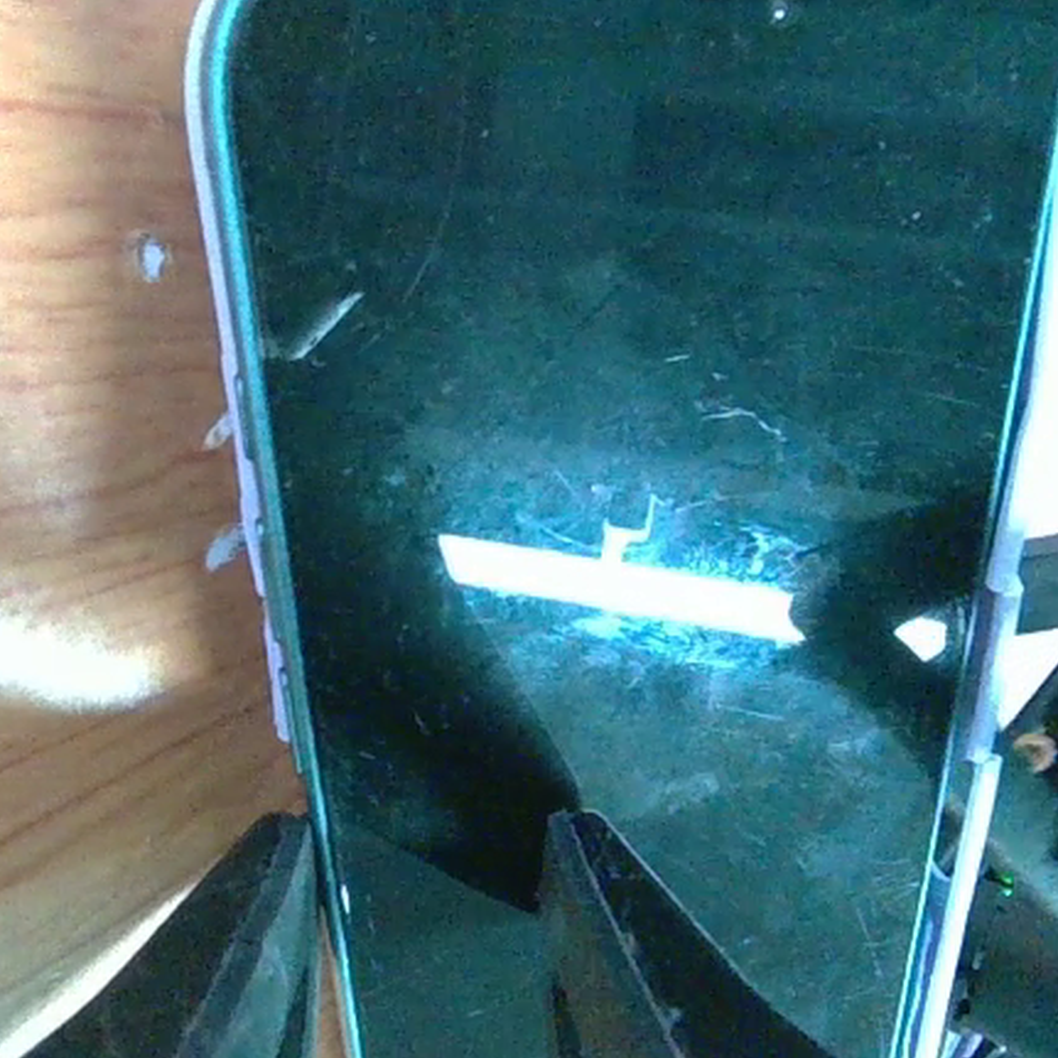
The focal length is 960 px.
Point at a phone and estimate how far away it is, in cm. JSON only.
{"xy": [624, 249], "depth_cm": 8.4}
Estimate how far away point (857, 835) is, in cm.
10.4
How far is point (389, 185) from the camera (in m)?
0.080
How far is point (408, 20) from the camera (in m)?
0.076
